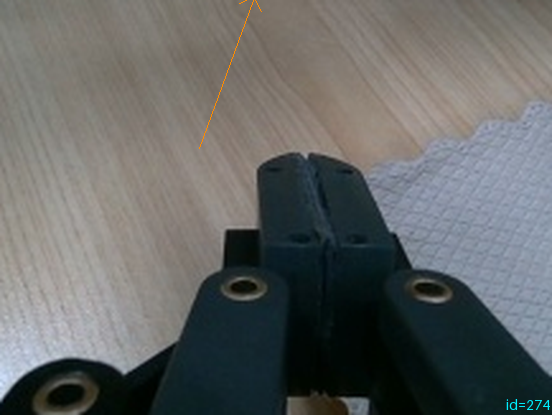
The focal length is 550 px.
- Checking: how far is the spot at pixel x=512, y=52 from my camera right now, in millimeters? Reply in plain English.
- The spot at pixel x=512, y=52 lies at roughly 172 millimeters from the camera.
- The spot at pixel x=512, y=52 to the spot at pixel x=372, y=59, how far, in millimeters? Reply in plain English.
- The direct distance between the spot at pixel x=512, y=52 and the spot at pixel x=372, y=59 works out to 45 millimeters.
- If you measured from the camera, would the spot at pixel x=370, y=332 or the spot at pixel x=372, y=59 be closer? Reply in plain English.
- Out of the spot at pixel x=370, y=332 and the spot at pixel x=372, y=59, closest to the camera is the spot at pixel x=370, y=332.
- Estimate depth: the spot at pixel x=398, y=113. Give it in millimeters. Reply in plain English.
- Looking through the camera, the spot at pixel x=398, y=113 is about 156 millimeters away.
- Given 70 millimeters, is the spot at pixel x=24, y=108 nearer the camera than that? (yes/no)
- No.
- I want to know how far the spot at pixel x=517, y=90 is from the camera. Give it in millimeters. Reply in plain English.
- The spot at pixel x=517, y=90 has a depth from the camera of 164 millimeters.
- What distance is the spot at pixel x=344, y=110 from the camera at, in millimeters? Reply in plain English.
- From the viewpoint of this photo, the spot at pixel x=344, y=110 is 155 millimeters away.
